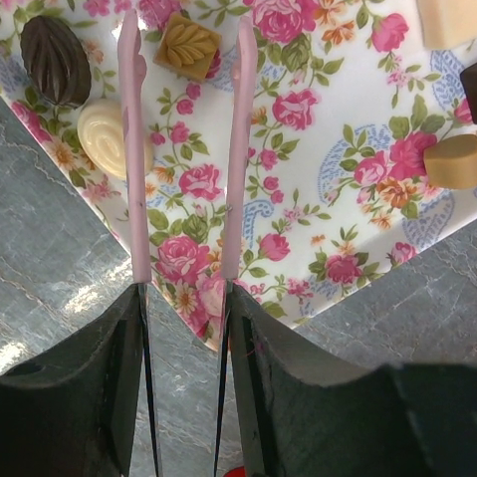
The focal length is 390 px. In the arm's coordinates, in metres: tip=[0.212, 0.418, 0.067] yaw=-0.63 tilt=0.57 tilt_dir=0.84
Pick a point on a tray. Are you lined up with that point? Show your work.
Tray: at (354, 99)
Going straight down, the gripper lands at: (181, 251)
Gap right in the picture ≈ 0.079 m
Gap up in the picture ≈ 0.072 m
Picture right, in the arm's axes = (cos(yaw), sin(yaw)) = (cos(-0.63), sin(-0.63)) = (0.808, -0.589)
Picture up, in the arm's axes = (-sin(yaw), cos(yaw)) = (0.589, 0.808)
Move = gap right × picture right + gap up × picture up = 0.079 × (0.808, -0.589) + 0.072 × (0.589, 0.808) = (0.106, 0.012) m
Target = tip + move = (0.212, 0.418) + (0.106, 0.012) = (0.318, 0.430) m
Distance to move = √(0.106² + 0.012²) = 0.107 m
Lined up (within 0.02 m)? 0.107 ≥ 0.02, so no
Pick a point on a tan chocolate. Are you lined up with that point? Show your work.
Tan chocolate: at (455, 162)
Going straight down, the gripper lands at: (181, 251)
Gap right in the picture ≈ 0.117 m
Gap up in the picture ≈ 0.045 m
Picture right, in the arm's axes = (cos(yaw), sin(yaw)) = (cos(-0.63), sin(-0.63)) = (0.808, -0.589)
Picture up, in the arm's axes = (-sin(yaw), cos(yaw)) = (0.589, 0.808)
Move = gap right × picture right + gap up × picture up = 0.117 × (0.808, -0.589) + 0.045 × (0.589, 0.808) = (0.121, -0.033) m
Target = tip + move = (0.212, 0.418) + (0.121, -0.033) = (0.333, 0.385) m
Distance to move = √(0.121² + (-0.033)²) = 0.125 m
Lined up (within 0.02 m)? 0.125 ≥ 0.02, so no
